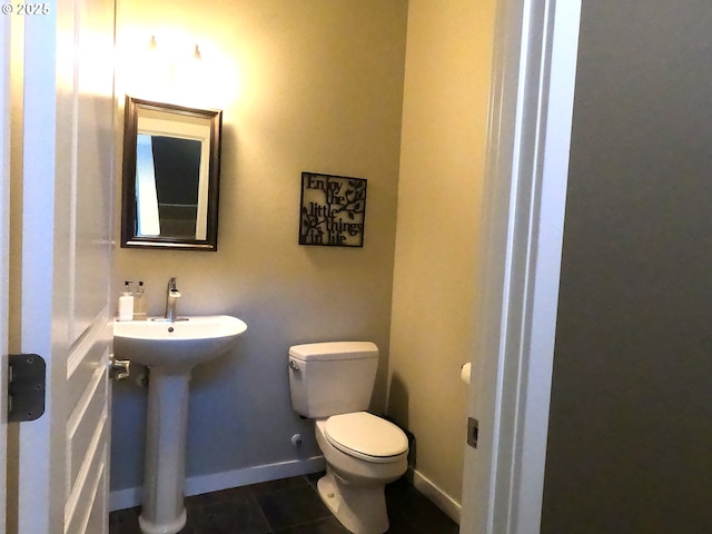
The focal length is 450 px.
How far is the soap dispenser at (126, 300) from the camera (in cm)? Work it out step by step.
Edges: (127, 280), (125, 321)
Actual size ≈ 17.0 cm
Apparent size = sqrt((127 - 125)^2 + (321 - 280)^2) = 41 px
Depth = focal length * actual size / apparent size = 450 * 17.0 / 41 = 186.6 cm
